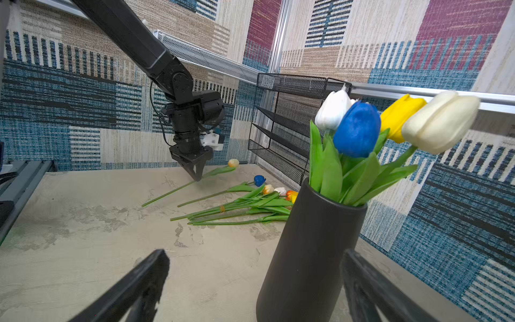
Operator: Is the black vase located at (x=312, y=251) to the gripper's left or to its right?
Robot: Right
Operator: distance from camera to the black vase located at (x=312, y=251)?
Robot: Around 19.5 cm
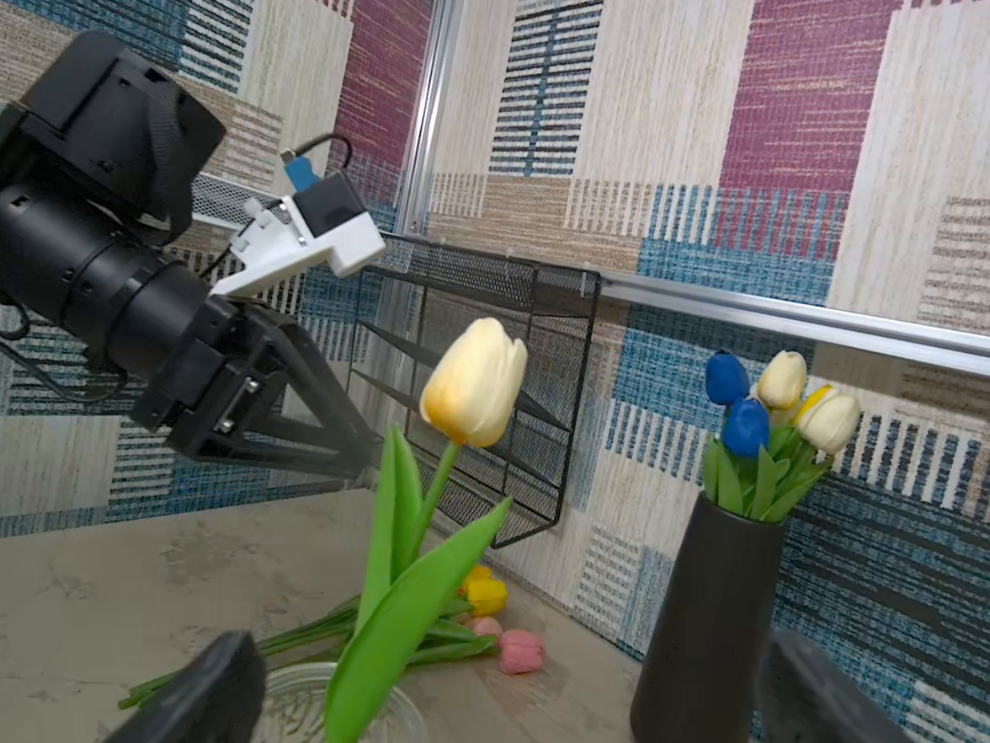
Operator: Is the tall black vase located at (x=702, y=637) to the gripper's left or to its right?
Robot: Right
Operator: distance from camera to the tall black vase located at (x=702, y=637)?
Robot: Around 46.5 cm
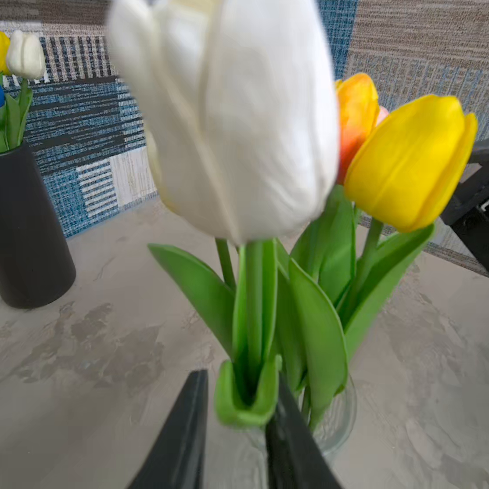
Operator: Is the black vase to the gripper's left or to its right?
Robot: Left
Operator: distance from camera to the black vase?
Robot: Around 37.2 cm
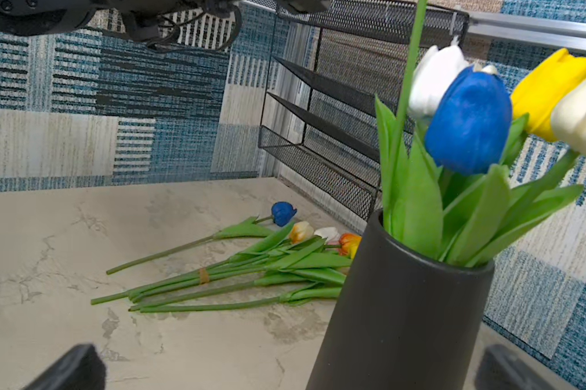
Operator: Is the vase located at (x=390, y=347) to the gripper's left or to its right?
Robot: Right
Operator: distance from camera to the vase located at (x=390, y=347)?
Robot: Around 20.8 cm
